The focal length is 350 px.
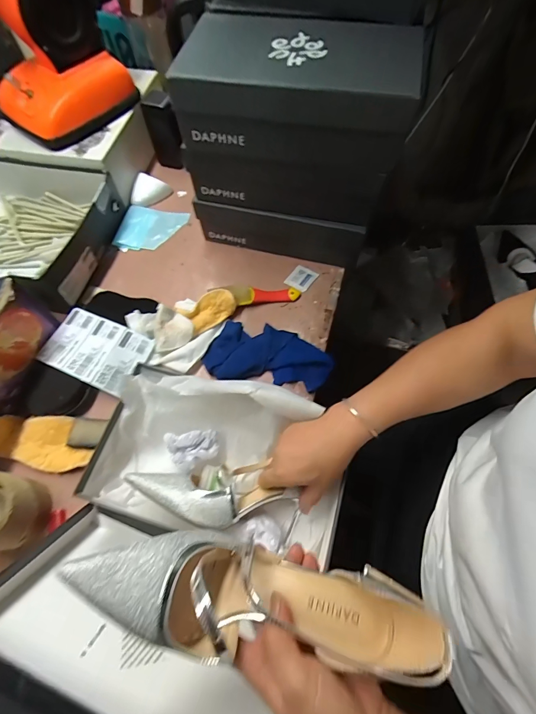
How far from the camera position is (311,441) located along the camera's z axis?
378mm

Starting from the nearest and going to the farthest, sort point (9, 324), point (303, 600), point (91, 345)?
1. point (303, 600)
2. point (9, 324)
3. point (91, 345)

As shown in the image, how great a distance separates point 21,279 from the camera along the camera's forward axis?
0.498 m

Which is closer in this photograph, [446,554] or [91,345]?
[446,554]

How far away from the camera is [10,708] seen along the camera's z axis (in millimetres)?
276

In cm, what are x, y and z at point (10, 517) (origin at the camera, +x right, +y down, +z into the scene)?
(-30.3, 18.9, 41.2)

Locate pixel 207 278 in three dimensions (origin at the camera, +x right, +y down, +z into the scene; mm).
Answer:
(-110, -145, 643)

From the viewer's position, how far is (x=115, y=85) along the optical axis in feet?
2.084

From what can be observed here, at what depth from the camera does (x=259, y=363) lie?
1.777 feet

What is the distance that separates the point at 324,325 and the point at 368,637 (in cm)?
41.7

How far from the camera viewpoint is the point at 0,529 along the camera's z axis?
40.6cm

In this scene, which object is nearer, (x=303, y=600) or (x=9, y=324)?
(x=303, y=600)

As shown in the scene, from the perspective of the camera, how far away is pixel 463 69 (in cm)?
67.8

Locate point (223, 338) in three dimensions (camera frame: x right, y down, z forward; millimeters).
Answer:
(-72, -30, 570)

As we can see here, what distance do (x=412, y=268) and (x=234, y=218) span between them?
64.5 centimetres

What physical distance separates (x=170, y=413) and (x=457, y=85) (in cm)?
86.8

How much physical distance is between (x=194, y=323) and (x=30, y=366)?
0.252m

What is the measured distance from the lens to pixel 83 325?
55.9 centimetres

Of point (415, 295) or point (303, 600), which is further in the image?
point (415, 295)

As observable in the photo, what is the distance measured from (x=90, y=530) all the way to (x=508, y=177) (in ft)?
3.547

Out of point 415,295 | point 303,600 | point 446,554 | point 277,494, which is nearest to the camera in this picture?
point 303,600

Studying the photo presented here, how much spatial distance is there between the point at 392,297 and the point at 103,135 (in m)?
0.836

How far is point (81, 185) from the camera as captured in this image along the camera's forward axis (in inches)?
26.40
